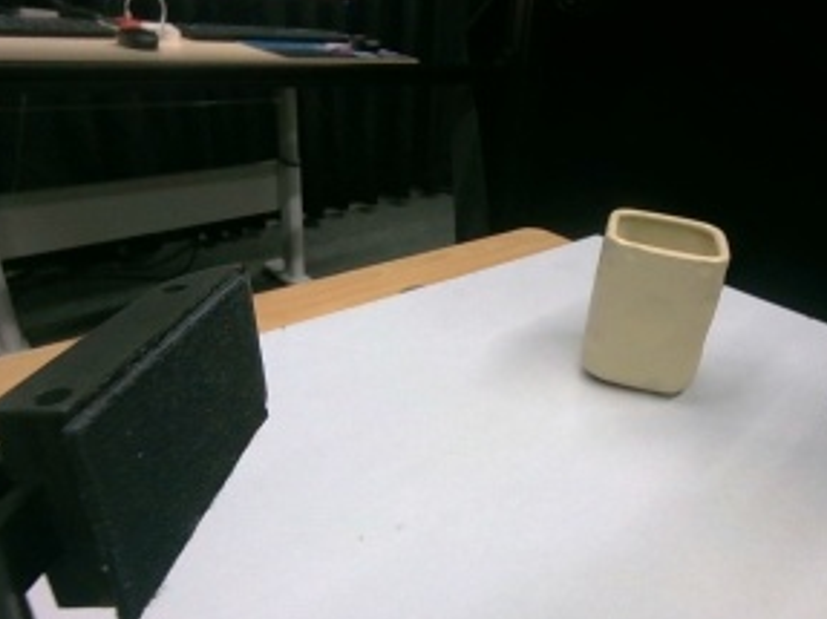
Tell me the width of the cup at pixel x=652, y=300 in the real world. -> 0.078 meters
